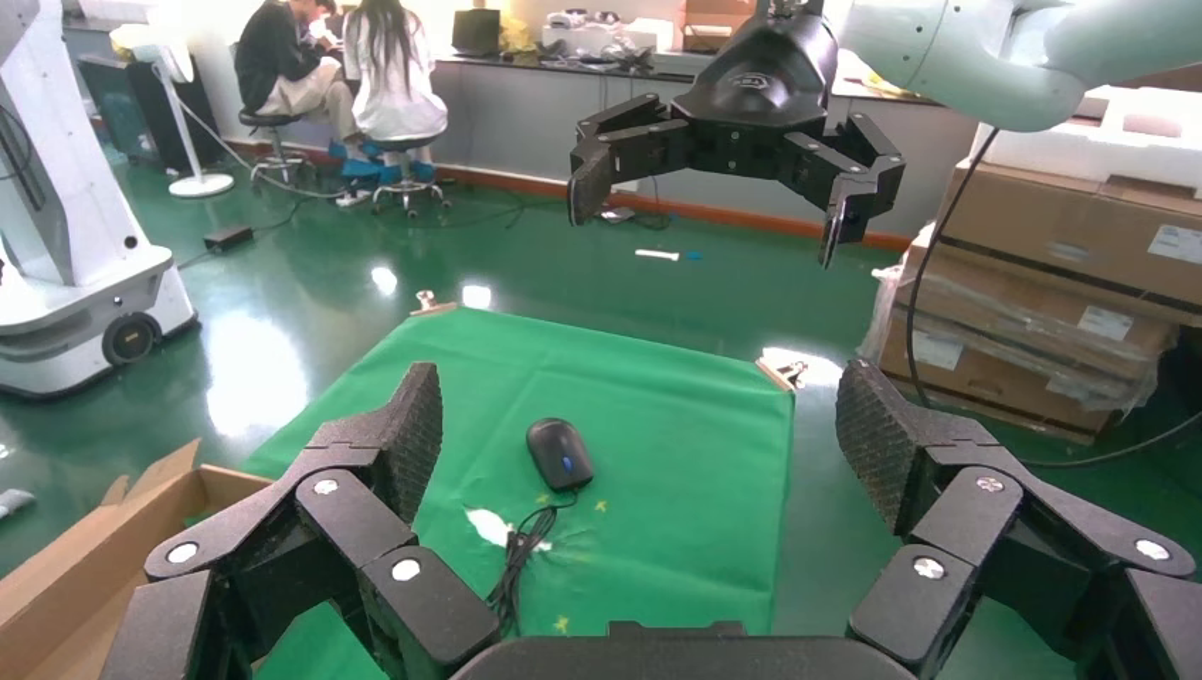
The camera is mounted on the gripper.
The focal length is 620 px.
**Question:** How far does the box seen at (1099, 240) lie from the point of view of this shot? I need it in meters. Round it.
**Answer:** The box seen at (1099, 240) sits about 1.52 m away.

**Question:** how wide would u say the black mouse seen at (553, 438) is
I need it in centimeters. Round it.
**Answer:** Somewhere near 6 cm.

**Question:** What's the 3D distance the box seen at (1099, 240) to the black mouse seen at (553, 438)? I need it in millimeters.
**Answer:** About 1584 mm apart.

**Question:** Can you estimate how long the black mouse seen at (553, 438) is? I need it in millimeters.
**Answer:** close to 85 mm

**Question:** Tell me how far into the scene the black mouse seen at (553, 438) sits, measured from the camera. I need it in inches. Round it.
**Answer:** Somewhere near 27 in.

